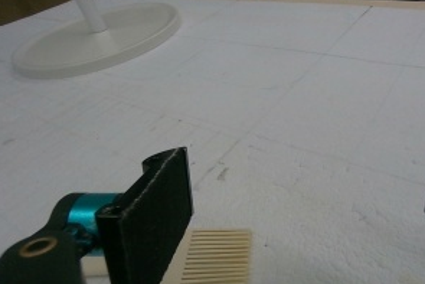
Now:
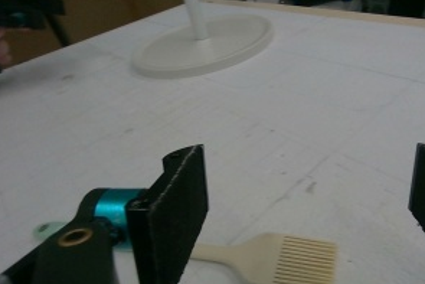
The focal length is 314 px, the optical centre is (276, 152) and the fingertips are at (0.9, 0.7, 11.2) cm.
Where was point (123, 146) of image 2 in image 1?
[1, 159]
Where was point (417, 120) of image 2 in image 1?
[328, 91]
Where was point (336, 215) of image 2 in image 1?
[250, 199]
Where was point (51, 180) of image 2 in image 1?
out of view
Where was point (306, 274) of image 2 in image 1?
[217, 269]
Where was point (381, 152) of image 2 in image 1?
[294, 127]
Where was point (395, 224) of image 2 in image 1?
[311, 198]
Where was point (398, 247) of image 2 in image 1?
[315, 221]
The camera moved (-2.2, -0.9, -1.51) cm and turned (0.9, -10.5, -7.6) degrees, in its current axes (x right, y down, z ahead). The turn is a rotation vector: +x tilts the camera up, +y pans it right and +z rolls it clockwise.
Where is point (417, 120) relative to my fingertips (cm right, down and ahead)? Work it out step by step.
Match in image 1: (328, 91)
Lens distortion: small
Without the rotation = (328, 91) rotated by (-0.9, 10.5, 7.6) degrees = (397, 105)
Disparity in x = 397 − 417 = -20 px
Pixels from centre = 397 − 276 = 121 px
Depth = (focal length × move right − pixels from centre × move ahead) / disparity = (314 × (-2.2) − 121 × (-1.51)) / (-20) = (-690.8 − (-182.71)) / (-20) = -508.09 / (-20) = 25.4 cm
Right of the camera = (x − centre x) × depth / focal length = (417 − 276) × 25.4 / 314 = 11.4 cm
Down from the camera = (y − centre y) × depth / focal length = (120 − 152) × 25.4 / 314 = -2.6 cm
From the fingertips = (right, down, depth) − fingertips = (11.4, -2.6, 25.4) − (0.9, 0.7, 11.2) = (10.5, -3.3, 14.2) cm
Would closing now pinch that exact spot? no
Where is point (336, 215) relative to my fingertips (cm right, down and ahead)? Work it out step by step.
Match in image 1: (250, 199)
Lens distortion: small
Without the rotation = (250, 199) rotated by (-0.9, 10.5, 7.6) degrees = (301, 204)
Disparity in x = 301 − 336 = -35 px
Pixels from centre = 301 − 276 = 25 px
Depth = (focal length × move right − pixels from centre × move ahead) / disparity = (314 × (-2.2) − 25 × (-1.51)) / (-35) = (-690.8 − (-37.75)) / (-35) = -653.05 / (-35) = 18.7 cm
Right of the camera = (x − centre x) × depth / focal length = (336 − 276) × 18.7 / 314 = 3.6 cm
Down from the camera = (y − centre y) × depth / focal length = (215 − 152) × 18.7 / 314 = 3.8 cm
From the fingertips = (right, down, depth) − fingertips = (3.6, 3.8, 18.7) − (0.9, 0.7, 11.2) = (2.7, 3.1, 7.5) cm
Would closing now pinch that exact spot? no
